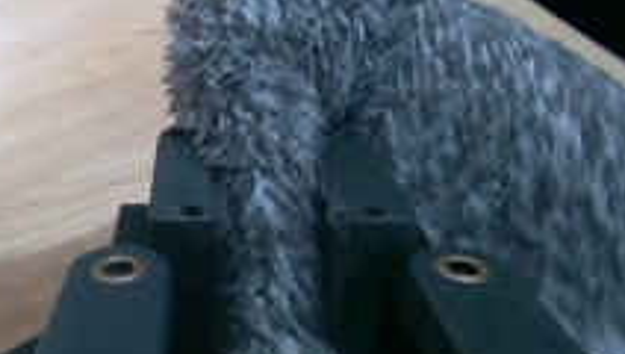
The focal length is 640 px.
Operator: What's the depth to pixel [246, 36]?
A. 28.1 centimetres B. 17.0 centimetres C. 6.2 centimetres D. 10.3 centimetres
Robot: D.
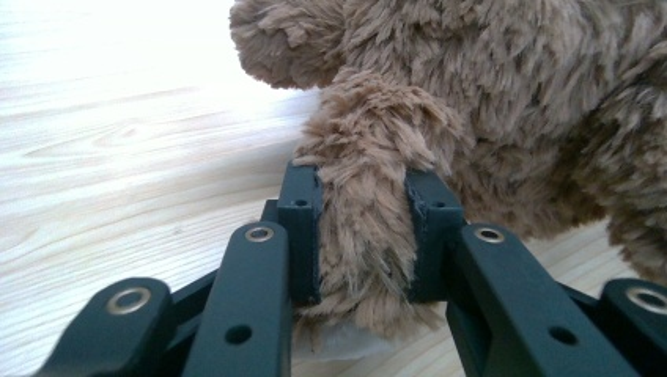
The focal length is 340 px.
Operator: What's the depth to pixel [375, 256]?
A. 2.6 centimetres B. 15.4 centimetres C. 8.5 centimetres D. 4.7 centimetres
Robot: C.
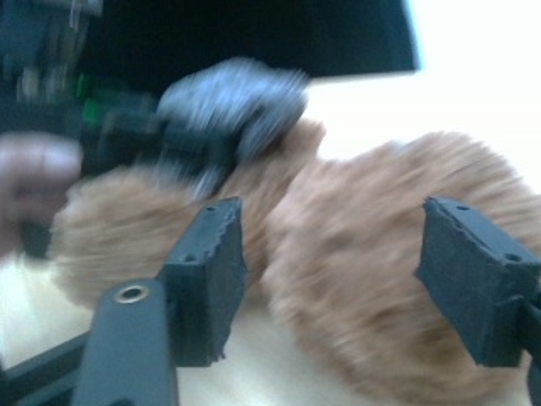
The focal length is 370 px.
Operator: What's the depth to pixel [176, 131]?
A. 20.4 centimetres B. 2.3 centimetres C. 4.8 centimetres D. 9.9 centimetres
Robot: A.
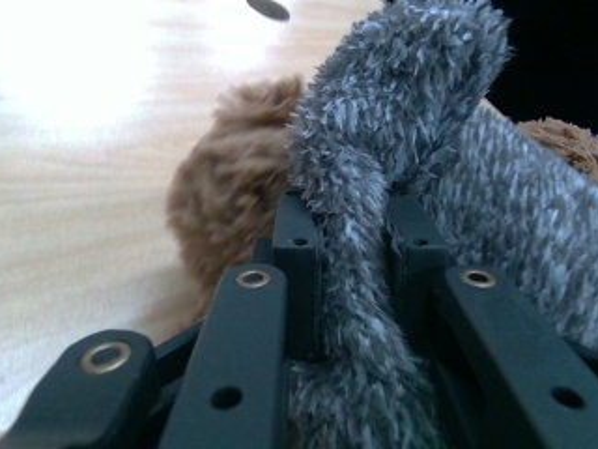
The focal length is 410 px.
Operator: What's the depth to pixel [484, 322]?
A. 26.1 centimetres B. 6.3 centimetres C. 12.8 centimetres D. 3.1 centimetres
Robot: B.
